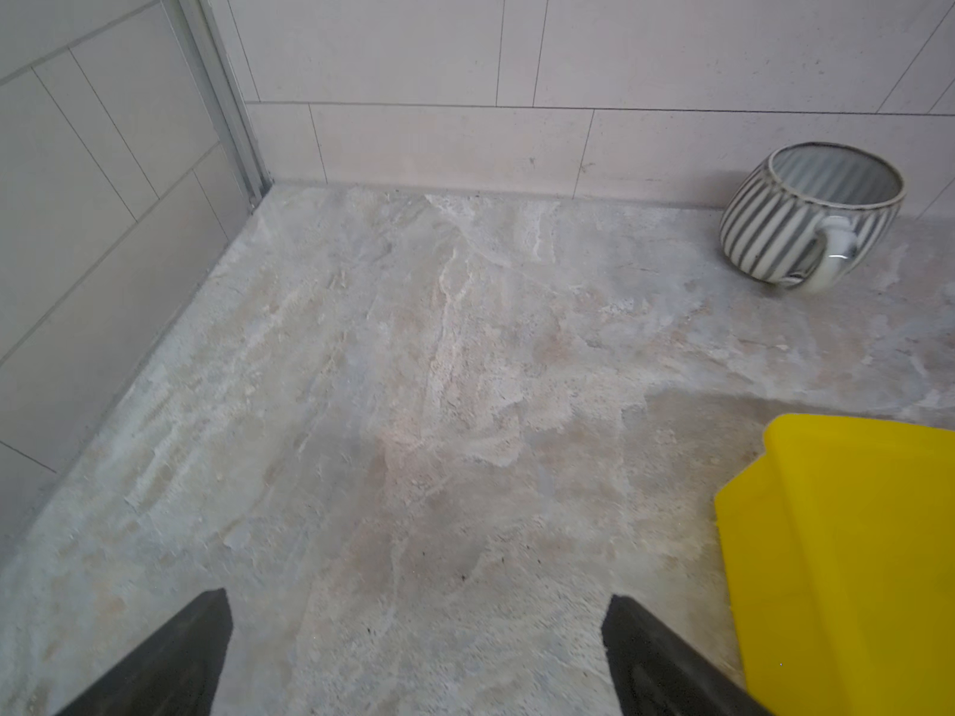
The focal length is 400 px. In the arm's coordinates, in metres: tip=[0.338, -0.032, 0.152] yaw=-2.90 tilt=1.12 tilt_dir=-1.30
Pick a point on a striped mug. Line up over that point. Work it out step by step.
Striped mug: pixel (806, 213)
Where the gripper would land: (435, 657)
Error right in the picture ≈ 0.268 m
Error up in the picture ≈ 0.233 m
Picture right, in the arm's axes = (cos(yaw), sin(yaw)) = (cos(-2.90), sin(-2.90)) = (-0.971, -0.239)
Picture up, in the arm's axes = (-sin(yaw), cos(yaw)) = (0.239, -0.971)
Move = error right × picture right + error up × picture up = 0.268 × (-0.971, -0.239) + 0.233 × (0.239, -0.971) = (-0.205, -0.290) m
Goal = tip + move = (0.338, -0.032) + (-0.205, -0.290) = (0.133, -0.322) m
Length of the move = √((-0.205)² + (-0.290)²) = 0.355 m
Lined up before moving (within 0.02 m)? 0.355 ≥ 0.02, so no
